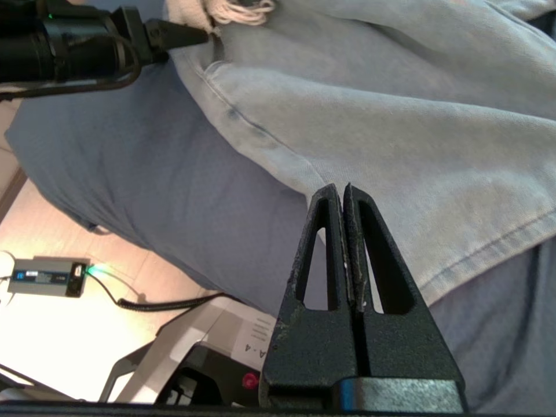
How far apart, point to point, are the leg hem at <544, 220> and the point at <444, 240>? Answer: Roughly 84 millimeters.
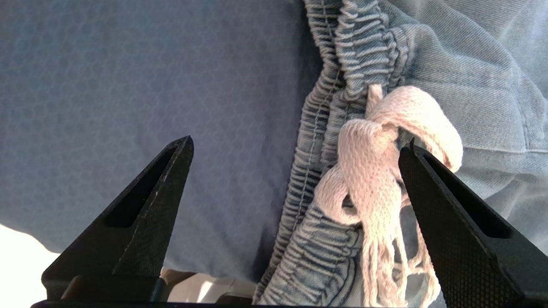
How far apart, point to point, are the drawstring knot at <377, 171> and the point at <84, 58>? Answer: Roughly 177 millimeters.
